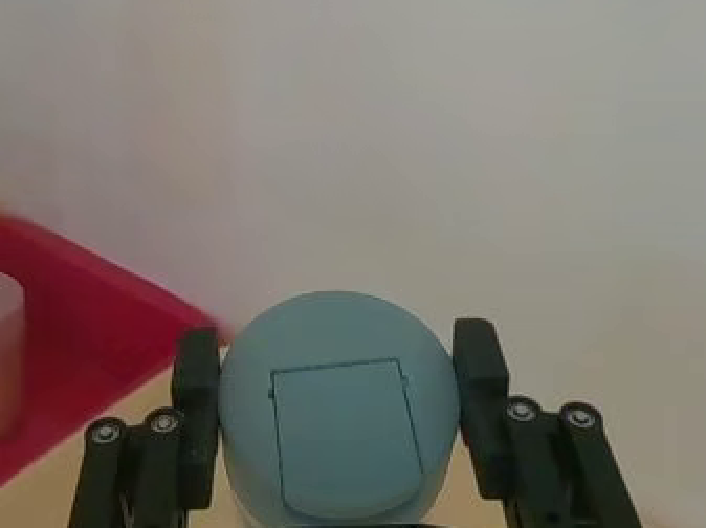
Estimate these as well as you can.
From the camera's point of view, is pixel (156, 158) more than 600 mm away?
No
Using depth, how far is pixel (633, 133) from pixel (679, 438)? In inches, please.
Just about 5.1 in.
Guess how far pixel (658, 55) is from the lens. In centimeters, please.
Looks like 29.4 cm.
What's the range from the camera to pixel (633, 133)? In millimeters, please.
Its depth is about 310 mm.
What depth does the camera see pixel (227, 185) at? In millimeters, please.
415 mm or so.
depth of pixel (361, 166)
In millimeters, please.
373 mm.
